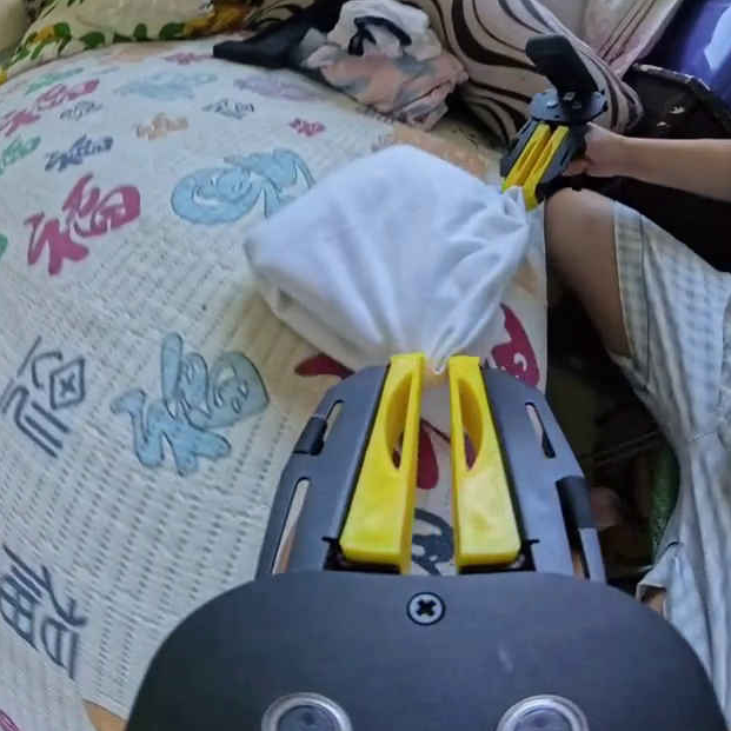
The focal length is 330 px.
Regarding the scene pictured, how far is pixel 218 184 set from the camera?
261 mm

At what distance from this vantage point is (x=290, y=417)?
7.45 inches

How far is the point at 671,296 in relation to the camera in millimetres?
271

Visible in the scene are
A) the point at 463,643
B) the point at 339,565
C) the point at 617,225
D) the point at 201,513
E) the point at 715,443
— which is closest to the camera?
the point at 463,643

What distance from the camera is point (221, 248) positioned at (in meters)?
0.23

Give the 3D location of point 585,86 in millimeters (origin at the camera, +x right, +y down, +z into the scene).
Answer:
(209, -290, 211)

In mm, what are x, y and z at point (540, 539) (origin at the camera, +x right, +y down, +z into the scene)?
(34, 37, 57)

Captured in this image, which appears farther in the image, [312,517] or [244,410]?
[244,410]

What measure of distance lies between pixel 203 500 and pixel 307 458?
108 millimetres

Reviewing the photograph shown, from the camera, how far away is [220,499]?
6.20 inches

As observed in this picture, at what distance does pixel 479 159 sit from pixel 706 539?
0.57 meters

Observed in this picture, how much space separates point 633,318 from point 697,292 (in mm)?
90

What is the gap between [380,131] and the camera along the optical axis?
395 mm

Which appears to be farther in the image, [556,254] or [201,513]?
[556,254]

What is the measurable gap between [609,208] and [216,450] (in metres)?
0.53

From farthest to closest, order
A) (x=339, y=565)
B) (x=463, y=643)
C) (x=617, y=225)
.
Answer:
(x=617, y=225), (x=339, y=565), (x=463, y=643)

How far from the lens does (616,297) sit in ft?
1.12

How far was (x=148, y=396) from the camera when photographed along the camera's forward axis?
170 millimetres

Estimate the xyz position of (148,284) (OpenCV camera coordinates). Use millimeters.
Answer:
(-149, -51, 200)

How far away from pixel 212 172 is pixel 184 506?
0.28 m

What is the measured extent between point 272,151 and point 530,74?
44.2 cm

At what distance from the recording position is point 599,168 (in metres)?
0.28

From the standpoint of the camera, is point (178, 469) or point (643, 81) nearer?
point (178, 469)
